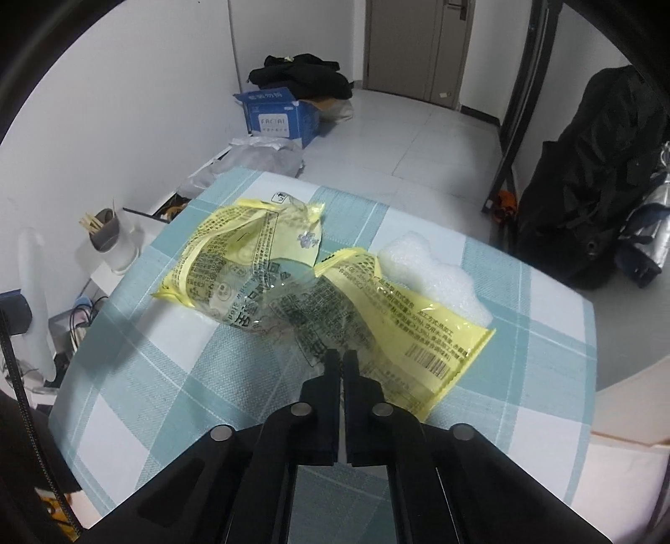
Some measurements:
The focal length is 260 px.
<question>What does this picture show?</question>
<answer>A black gripper is over a table with a blue and white checked cloth, on which lie two yellow and clear plastic packages and a white foam-like piece, with a room and a door in the background.</answer>
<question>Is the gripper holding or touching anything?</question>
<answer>The gripper's fingers are closed together at the edge of a yellow and clear package, but it doesn't clearly hold anything.</answer>
<question>Is point (150, 427) more remote from the camera than point (357, 140)? (Y/N)</question>
<answer>N.</answer>
